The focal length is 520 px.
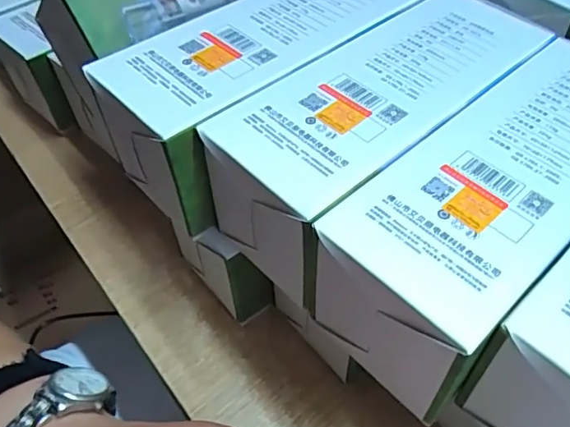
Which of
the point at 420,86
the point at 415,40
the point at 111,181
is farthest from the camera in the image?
the point at 111,181

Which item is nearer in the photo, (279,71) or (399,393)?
(399,393)

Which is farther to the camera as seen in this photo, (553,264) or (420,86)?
(420,86)

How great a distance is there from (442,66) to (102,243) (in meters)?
0.247

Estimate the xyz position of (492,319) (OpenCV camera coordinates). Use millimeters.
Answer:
(65, 33, 158)

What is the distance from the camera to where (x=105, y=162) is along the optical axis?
1.351 feet

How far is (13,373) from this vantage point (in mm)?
273

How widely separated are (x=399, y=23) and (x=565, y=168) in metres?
0.121

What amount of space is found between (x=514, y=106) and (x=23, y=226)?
776mm

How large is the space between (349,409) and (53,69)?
0.306m

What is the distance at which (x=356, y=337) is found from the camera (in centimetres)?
21.2

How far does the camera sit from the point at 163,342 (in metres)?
0.313

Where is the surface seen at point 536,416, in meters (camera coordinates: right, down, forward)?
(0.086, 0.069, 0.172)

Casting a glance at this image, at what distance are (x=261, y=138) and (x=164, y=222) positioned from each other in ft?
0.564

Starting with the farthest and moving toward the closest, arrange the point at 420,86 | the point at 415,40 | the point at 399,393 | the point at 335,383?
the point at 335,383 → the point at 415,40 → the point at 420,86 → the point at 399,393

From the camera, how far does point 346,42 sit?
256 mm

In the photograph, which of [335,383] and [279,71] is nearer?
[279,71]

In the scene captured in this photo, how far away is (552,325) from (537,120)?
0.101 m

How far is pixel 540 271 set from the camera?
168 millimetres

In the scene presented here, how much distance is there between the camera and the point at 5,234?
0.827m

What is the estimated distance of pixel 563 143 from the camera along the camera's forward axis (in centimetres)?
20.7

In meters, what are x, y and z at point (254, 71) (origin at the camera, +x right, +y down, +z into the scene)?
(-0.014, -0.066, 0.243)

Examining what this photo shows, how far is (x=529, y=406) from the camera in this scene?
17.2 cm
